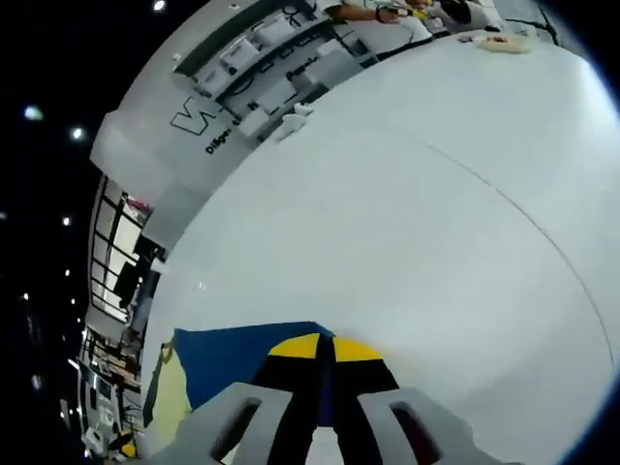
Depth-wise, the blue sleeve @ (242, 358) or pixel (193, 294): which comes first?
The blue sleeve @ (242, 358)
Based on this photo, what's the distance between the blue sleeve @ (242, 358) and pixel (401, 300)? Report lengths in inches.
7.3 inches
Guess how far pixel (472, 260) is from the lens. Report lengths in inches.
4.7 inches
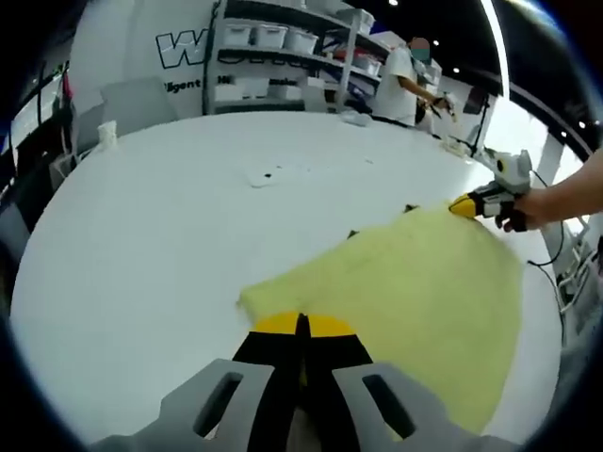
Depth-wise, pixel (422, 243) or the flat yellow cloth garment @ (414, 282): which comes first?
The flat yellow cloth garment @ (414, 282)
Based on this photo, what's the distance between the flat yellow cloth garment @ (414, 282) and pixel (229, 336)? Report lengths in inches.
6.0 inches
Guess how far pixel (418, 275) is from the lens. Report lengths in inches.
6.3 inches
